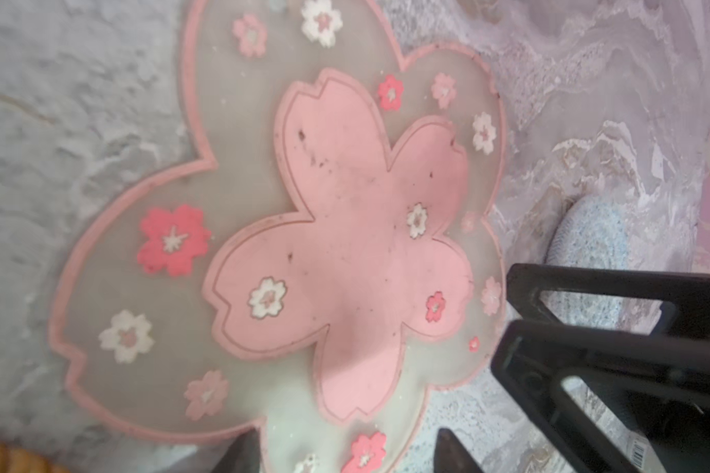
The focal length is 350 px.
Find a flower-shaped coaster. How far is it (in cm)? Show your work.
Position in the image: (280, 288)
Edge pixels: (215, 439), (401, 53)
Apparent size = sqrt((401 - 215)^2 + (439 - 53)^2) = 428 px
Real size ≈ 11.8 cm
Distance = focal length * real size / apparent size = 350 * 11.8 / 428 = 9.6 cm
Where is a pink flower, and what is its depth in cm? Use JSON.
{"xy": [369, 447], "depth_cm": 12.4}
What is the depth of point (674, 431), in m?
0.131
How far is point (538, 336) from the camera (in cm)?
8.2
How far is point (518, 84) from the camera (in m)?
0.147
